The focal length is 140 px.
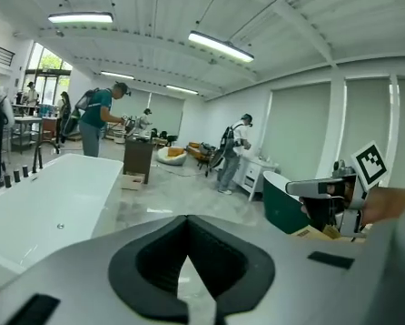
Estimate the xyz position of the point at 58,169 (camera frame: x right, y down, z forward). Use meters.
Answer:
(-1.315, 0.104, 0.870)

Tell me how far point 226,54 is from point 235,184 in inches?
122.35

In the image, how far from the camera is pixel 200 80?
438.0 centimetres

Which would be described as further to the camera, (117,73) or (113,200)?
(117,73)

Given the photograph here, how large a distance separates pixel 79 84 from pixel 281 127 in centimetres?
689.9

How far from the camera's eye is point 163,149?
4.381 m

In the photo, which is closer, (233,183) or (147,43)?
(147,43)

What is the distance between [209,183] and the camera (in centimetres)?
336.5

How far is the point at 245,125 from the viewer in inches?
109.90

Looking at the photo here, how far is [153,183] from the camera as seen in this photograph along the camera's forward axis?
253.3cm

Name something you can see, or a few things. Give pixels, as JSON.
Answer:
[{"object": "bathtub", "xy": [45, 212]}]

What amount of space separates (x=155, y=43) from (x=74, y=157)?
8.672ft

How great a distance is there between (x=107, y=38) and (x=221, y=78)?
131.44 inches

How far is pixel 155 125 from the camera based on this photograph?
5.259 meters

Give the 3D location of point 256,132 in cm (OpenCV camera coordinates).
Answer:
(145.3, -77.7, 355.3)

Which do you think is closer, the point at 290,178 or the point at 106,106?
the point at 106,106

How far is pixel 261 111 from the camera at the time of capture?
3431 mm

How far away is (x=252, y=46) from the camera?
82.27 inches
